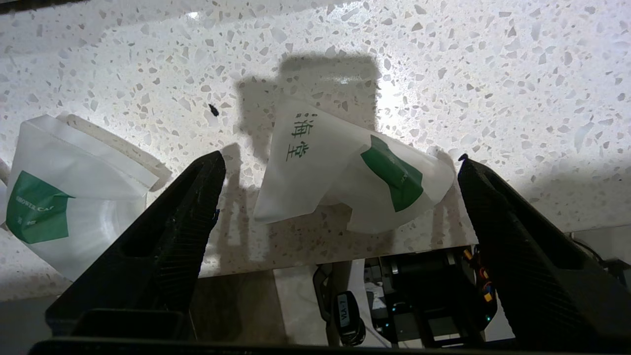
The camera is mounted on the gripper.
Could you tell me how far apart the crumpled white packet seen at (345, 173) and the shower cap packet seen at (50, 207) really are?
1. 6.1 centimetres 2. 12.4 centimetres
2.
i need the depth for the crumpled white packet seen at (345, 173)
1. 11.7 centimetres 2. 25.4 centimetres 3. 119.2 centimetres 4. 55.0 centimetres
1.
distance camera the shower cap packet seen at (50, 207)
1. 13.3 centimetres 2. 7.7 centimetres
1.
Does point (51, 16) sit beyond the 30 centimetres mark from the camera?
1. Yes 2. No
2.
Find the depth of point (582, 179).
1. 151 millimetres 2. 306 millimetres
1.
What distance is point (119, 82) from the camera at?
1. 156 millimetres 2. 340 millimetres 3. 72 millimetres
1.
